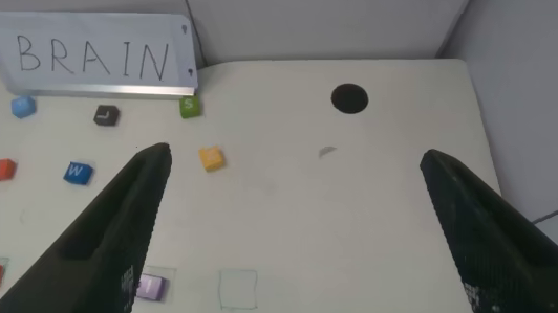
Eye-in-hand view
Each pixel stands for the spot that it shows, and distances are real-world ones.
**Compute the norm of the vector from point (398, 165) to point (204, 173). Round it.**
0.29 m

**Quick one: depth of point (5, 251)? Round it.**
0.46 m

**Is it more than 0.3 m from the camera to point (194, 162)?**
Yep

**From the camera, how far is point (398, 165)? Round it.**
0.50 m

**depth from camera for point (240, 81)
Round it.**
0.58 m

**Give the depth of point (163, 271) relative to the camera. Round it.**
0.44 m

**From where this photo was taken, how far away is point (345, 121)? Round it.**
0.54 m

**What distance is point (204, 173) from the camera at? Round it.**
0.50 m

